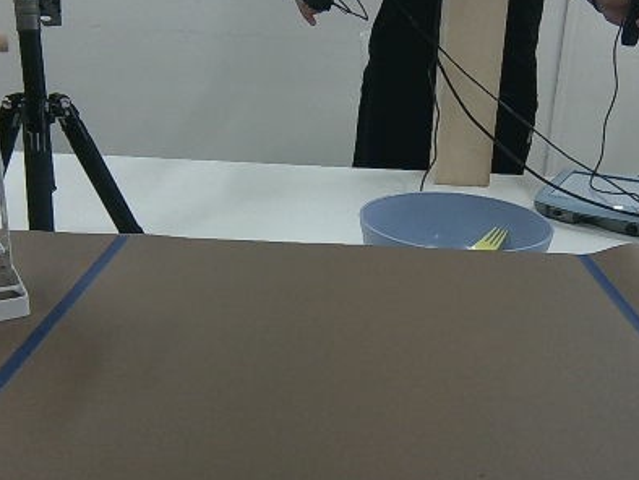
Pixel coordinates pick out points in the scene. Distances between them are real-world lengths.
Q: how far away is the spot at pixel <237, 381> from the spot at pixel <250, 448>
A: In the real scene, the spot at pixel <250, 448> and the spot at pixel <237, 381> are separated by 6.5cm, point to point.
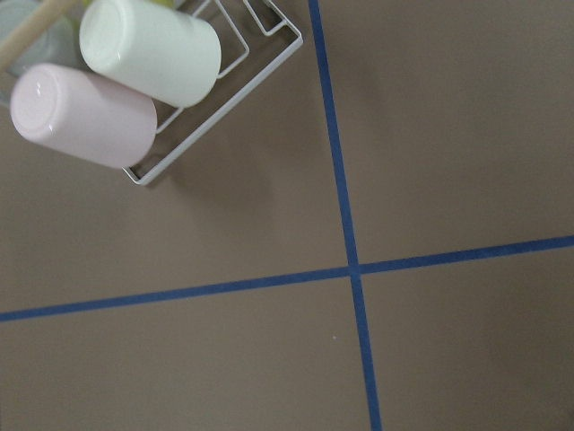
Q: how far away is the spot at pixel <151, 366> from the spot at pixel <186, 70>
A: In the real scene, the spot at pixel <186, 70> and the spot at pixel <151, 366> are separated by 29.7cm, point to point.
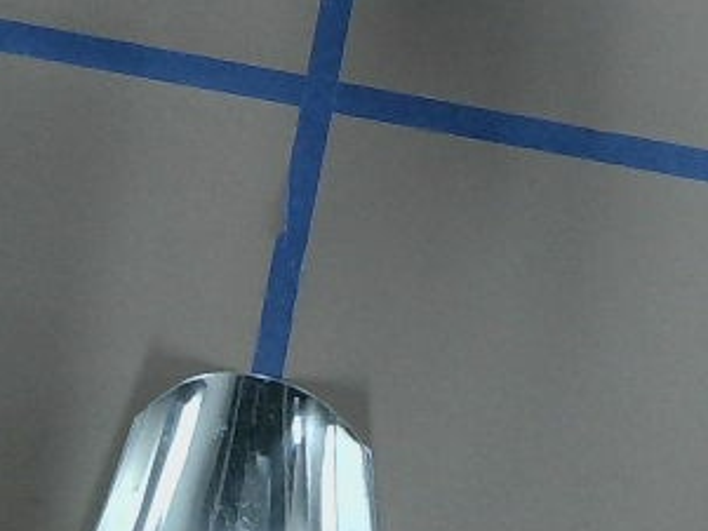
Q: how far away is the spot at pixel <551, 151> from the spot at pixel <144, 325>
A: In the real scene, the spot at pixel <144, 325> and the spot at pixel <551, 151> are separated by 13.8cm, point to point.
